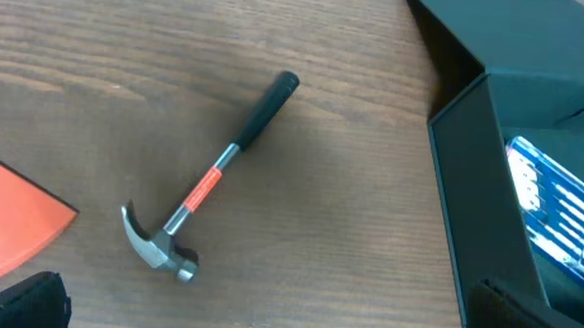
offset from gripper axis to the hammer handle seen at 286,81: 1.5 cm right; 2.5 cm down
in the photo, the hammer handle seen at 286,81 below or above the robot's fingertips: above
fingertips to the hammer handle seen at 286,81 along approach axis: 26.0 cm
